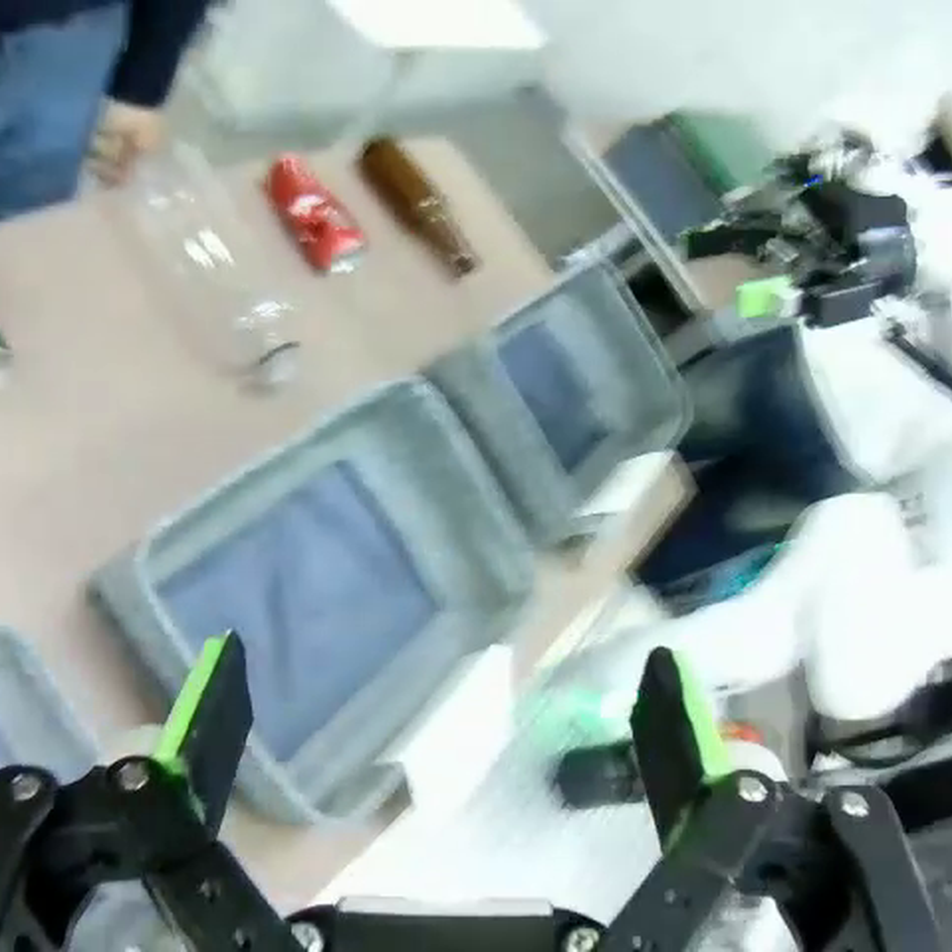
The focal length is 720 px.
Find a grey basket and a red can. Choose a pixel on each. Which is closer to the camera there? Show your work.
Grey basket: at (365, 556), depth ~ 60.1 cm
Red can: at (330, 238), depth ~ 67.3 cm
Comparison: 60.1 < 67.3
Closer to the camera: grey basket
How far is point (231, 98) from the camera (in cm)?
196.8
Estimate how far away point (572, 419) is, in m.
0.826
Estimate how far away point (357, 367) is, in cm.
68.1
